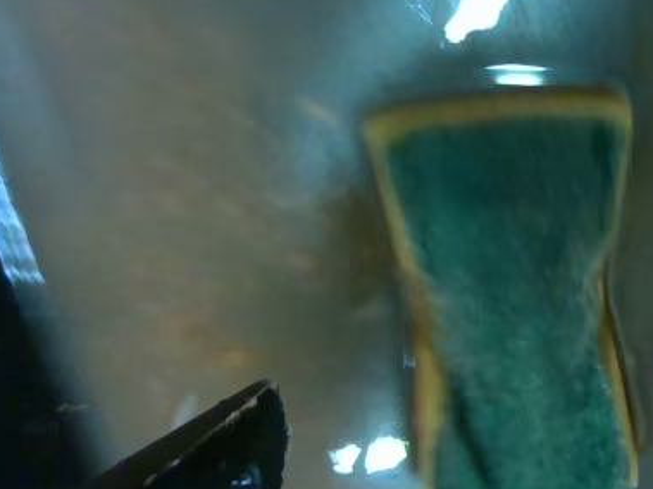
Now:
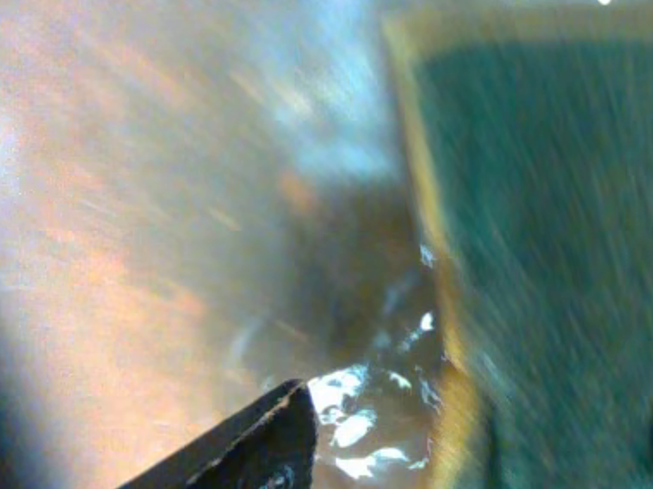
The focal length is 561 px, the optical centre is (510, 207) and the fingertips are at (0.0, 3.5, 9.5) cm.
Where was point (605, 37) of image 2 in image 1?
[500, 120]
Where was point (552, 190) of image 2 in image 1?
[479, 225]
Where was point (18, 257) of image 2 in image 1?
[100, 322]
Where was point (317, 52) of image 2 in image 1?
[318, 158]
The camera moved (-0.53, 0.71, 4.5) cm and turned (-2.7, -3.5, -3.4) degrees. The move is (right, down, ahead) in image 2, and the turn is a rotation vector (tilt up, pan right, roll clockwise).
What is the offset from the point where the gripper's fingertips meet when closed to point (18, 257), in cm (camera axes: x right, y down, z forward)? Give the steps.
Match in image 1: (100, 322)
Lens distortion: small
With the camera's turn undone = (100, 322) rotated by (2.7, 3.5, 3.4) degrees = (148, 268)
Disparity in x = 148 - 18 = 130 px
Pixels from centre = 148 - 510 = -362 px
Depth = (focal length · move right - pixels from centre · move ahead) / disparity = (561 · (-0.53) - (-362) · 4.5) / 130 = (-297.33 - (-1629)) / 130 = 1331.67 / 130 = 10.2 cm
Right of the camera ≈ -9.1 cm
Down from the camera ≈ 0.9 cm
From the fingertips = (right, down, depth) - fingertips = (-9.1, 0.9, 10.2) - (0.0, 3.5, 9.5) = (-9.1, -2.6, 0.7) cm
Between the fingers? no
